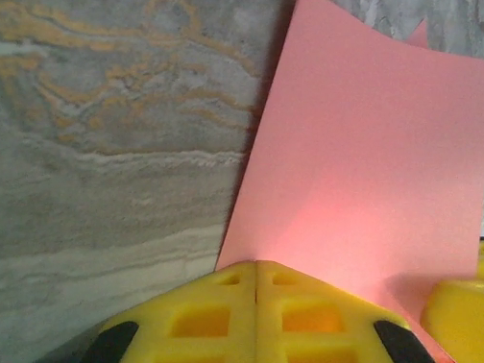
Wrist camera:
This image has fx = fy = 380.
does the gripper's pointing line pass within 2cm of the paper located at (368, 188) nope
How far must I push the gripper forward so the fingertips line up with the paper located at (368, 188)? 2.2cm
